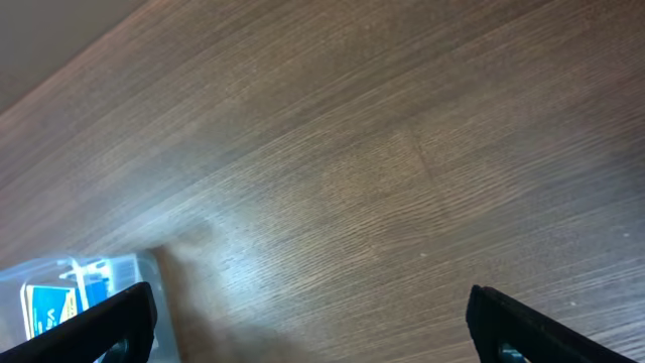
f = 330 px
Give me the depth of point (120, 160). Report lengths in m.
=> 0.392m
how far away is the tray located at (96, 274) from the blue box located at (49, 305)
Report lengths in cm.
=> 4.6cm
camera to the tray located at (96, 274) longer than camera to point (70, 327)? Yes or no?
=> yes
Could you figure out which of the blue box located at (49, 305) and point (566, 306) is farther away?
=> the blue box located at (49, 305)
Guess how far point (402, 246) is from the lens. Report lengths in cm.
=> 30.0cm
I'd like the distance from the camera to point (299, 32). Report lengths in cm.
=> 34.0cm
